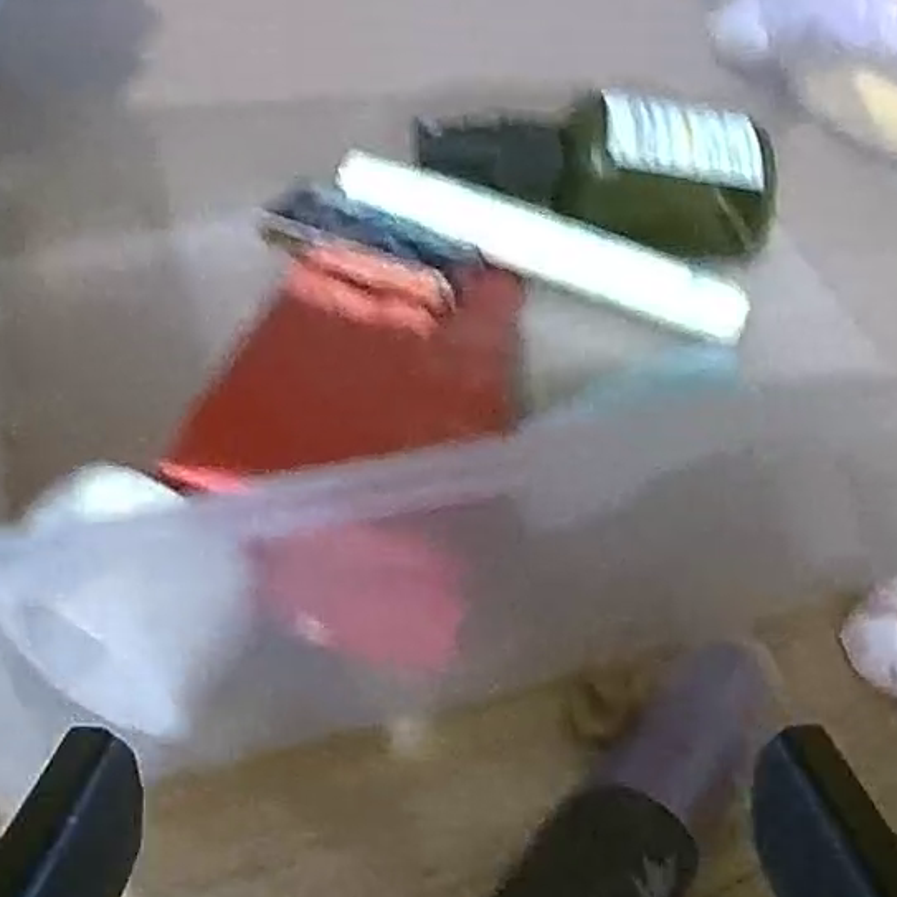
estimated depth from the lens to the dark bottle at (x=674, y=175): 24.5 cm
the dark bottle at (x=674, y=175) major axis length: 9.5 cm
